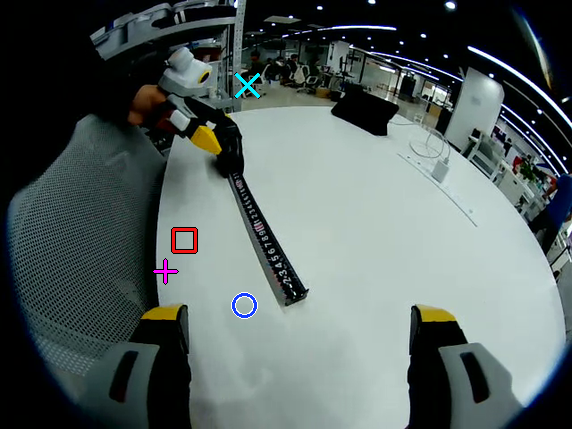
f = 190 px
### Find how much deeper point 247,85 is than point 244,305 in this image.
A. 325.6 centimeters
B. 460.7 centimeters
A.

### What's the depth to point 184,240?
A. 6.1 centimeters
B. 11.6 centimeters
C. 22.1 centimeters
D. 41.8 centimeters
C.

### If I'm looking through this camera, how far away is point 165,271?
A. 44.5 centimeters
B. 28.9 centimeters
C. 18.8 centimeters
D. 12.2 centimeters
C.

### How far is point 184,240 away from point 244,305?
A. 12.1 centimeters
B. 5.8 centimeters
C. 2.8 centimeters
A.

